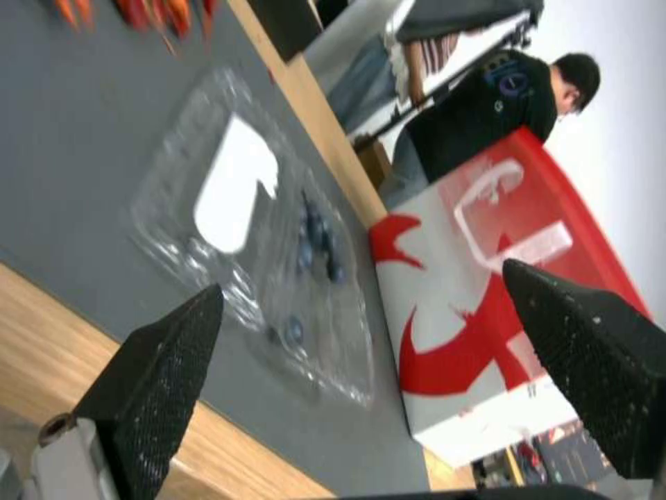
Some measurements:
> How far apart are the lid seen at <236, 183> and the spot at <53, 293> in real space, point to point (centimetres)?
15.2 centimetres
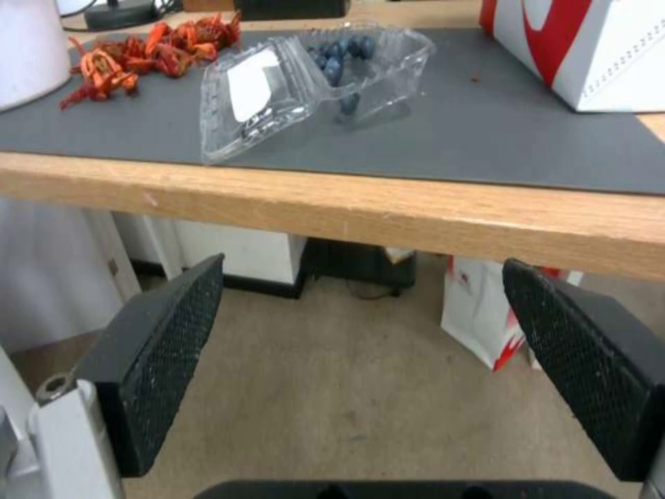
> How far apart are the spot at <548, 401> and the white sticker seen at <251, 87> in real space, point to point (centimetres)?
106.0 centimetres
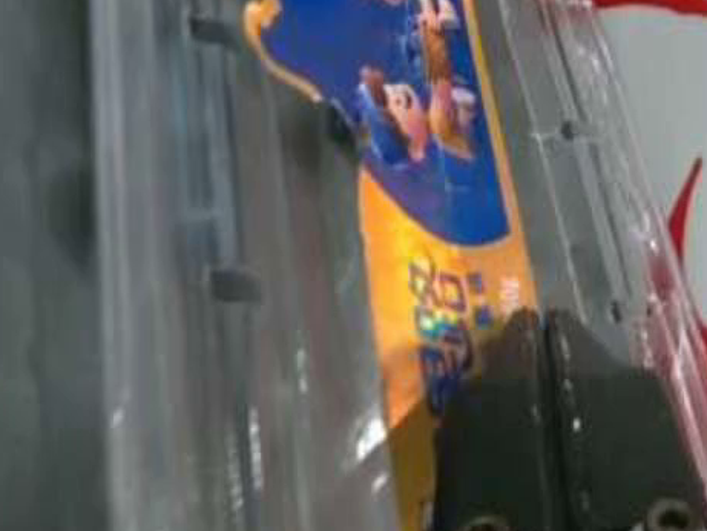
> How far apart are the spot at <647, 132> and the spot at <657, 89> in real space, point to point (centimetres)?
1.5 centimetres
